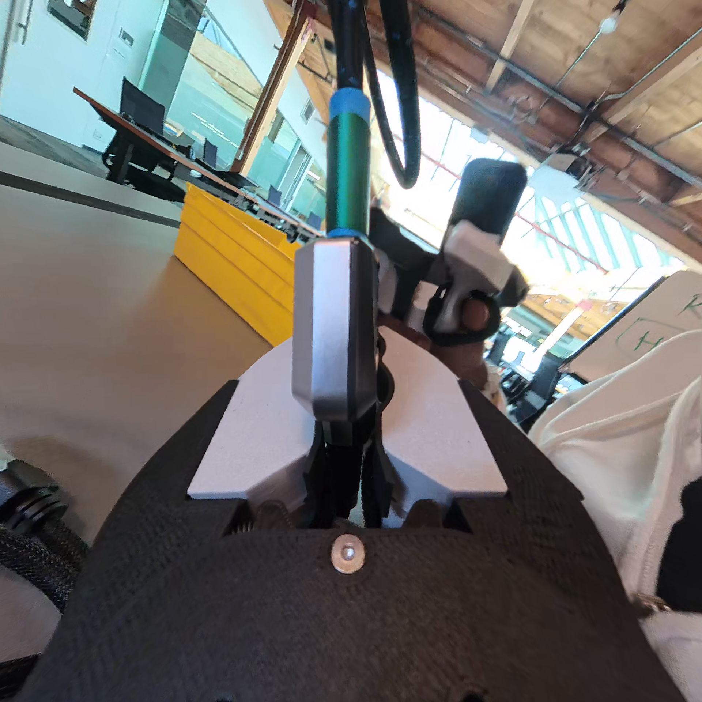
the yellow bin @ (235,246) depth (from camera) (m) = 0.374
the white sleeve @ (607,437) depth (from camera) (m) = 0.201
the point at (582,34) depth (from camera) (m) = 2.598
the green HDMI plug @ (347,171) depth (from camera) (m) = 0.070
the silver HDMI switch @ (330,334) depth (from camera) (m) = 0.062
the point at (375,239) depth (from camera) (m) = 0.147
